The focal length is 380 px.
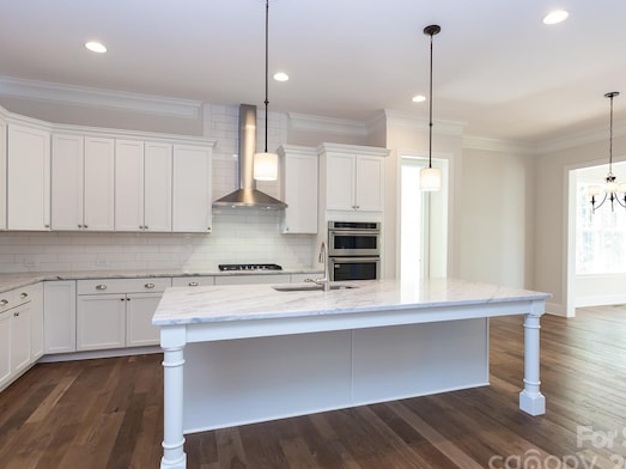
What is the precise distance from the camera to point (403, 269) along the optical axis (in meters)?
5.70

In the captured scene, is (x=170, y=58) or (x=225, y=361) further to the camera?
(x=170, y=58)

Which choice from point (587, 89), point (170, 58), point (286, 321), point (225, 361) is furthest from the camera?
point (587, 89)

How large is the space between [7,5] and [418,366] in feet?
13.4

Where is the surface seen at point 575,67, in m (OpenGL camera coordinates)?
(2.52, 1.60, -3.64)

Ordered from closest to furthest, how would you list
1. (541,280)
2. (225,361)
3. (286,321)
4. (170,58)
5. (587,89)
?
(286,321) < (225,361) < (170,58) < (587,89) < (541,280)

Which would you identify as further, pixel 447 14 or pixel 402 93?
pixel 402 93

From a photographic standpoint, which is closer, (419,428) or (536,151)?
(419,428)

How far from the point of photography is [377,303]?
2322 mm

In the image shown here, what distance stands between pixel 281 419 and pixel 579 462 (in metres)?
1.86

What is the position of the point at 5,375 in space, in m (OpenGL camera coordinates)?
(-2.51, -1.15, -3.10)

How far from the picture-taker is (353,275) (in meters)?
4.74

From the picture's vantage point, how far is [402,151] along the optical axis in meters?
5.06

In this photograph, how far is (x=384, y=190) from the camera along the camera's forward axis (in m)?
4.96

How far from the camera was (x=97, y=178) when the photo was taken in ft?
13.6

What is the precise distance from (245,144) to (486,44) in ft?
9.19

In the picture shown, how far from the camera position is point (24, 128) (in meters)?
3.74

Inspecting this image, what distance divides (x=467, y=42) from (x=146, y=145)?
3409 millimetres

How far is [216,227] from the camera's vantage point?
4.83 m

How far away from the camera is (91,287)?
3910 millimetres

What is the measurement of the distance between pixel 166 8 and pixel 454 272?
4.52 m

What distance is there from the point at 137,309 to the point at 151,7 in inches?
112

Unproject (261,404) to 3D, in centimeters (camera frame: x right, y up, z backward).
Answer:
(-36, -120, -265)
